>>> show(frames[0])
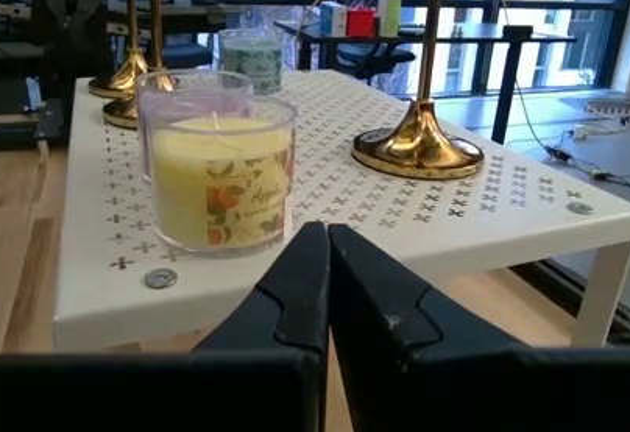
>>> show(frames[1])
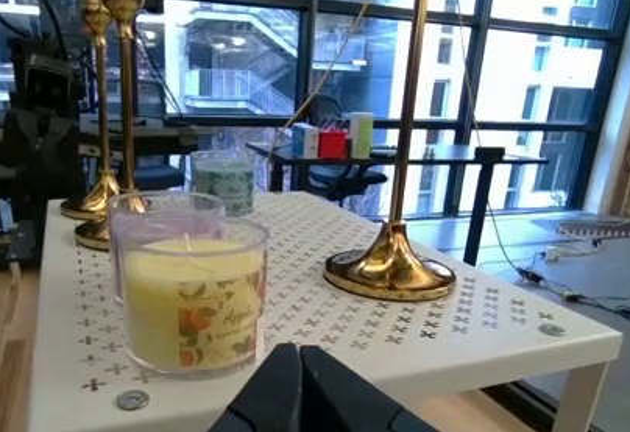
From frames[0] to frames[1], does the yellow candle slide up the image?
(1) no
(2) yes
1
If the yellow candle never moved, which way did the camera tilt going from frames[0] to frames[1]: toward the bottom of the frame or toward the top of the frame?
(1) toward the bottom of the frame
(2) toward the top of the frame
2
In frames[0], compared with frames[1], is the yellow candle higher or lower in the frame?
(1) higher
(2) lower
1
